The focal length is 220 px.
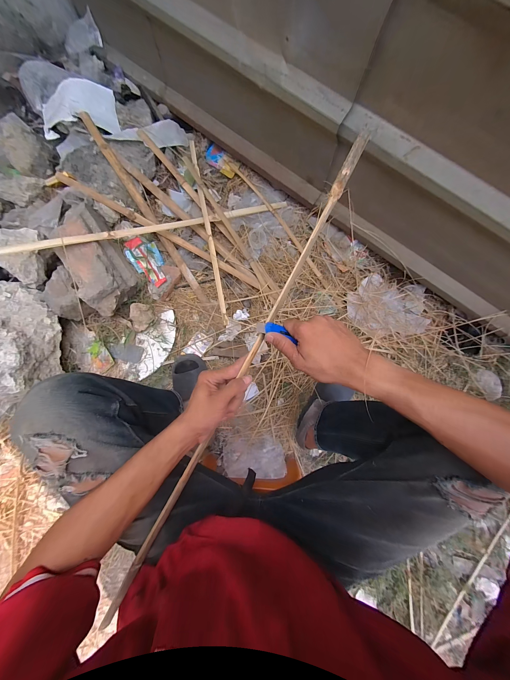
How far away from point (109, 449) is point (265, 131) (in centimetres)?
100.9

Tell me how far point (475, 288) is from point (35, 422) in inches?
45.76

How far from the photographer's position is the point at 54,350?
67.5cm

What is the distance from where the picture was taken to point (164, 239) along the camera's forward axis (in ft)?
2.624

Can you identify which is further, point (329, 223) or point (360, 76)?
point (329, 223)

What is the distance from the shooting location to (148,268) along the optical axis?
811mm

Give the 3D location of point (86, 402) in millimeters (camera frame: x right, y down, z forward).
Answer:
(-248, 92, 330)

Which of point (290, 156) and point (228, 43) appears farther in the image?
point (290, 156)

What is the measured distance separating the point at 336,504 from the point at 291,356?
0.293 m

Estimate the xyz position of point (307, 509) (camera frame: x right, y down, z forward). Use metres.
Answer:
(0.097, 0.313, 0.416)

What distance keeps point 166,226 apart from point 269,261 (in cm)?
38.4

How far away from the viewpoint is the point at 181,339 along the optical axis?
80.7 centimetres

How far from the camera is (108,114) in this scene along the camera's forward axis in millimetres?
845

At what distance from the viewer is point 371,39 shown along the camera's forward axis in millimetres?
445

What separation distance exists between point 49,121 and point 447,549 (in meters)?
1.970

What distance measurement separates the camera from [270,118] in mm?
731

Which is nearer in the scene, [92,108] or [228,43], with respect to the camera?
[228,43]

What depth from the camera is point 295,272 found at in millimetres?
350

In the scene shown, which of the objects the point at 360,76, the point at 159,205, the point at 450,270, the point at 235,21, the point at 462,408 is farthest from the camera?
the point at 159,205

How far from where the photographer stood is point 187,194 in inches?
33.91

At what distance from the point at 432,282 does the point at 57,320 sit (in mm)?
1254

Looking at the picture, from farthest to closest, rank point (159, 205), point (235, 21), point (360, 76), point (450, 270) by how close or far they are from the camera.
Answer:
point (159, 205) → point (450, 270) → point (235, 21) → point (360, 76)

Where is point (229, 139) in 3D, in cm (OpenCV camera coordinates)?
(-9.8, -76.5, 85.9)
